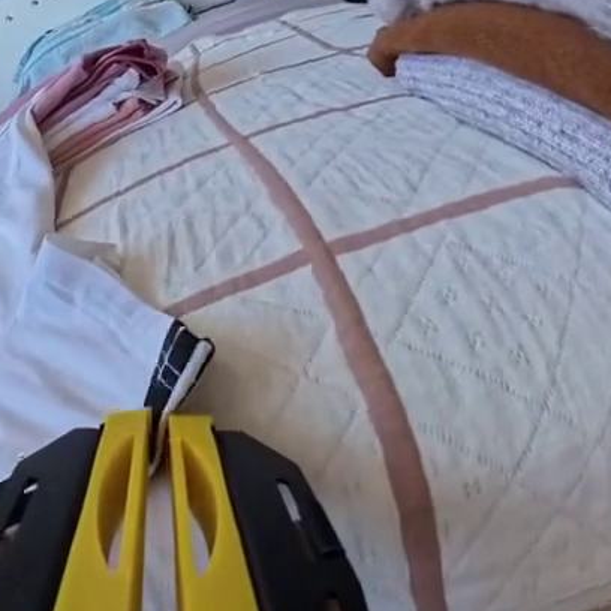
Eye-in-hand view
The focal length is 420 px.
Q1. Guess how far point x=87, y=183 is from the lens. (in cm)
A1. 50.9cm.

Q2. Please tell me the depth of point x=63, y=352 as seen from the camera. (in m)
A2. Estimated at 0.264m.

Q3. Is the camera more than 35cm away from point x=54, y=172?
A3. yes

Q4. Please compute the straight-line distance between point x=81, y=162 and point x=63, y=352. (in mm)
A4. About 460mm.

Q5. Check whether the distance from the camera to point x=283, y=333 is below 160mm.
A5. no

